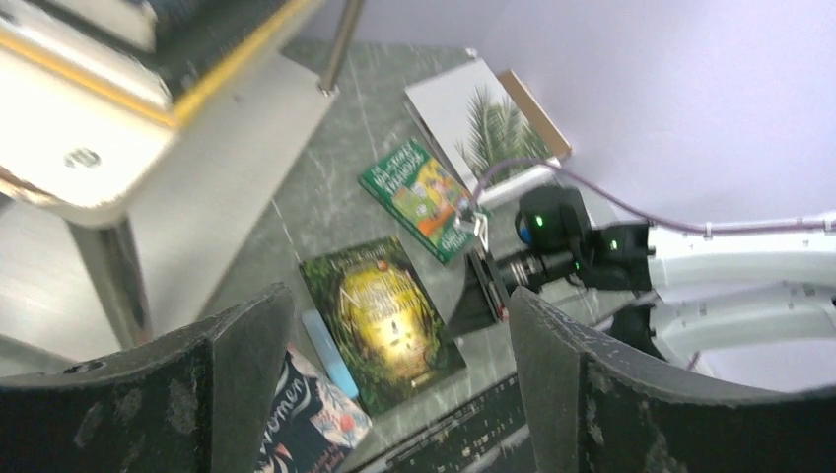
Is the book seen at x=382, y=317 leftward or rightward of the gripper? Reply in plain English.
Confirmed: left.
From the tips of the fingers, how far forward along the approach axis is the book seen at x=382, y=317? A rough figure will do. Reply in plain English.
Around 8 in forward.
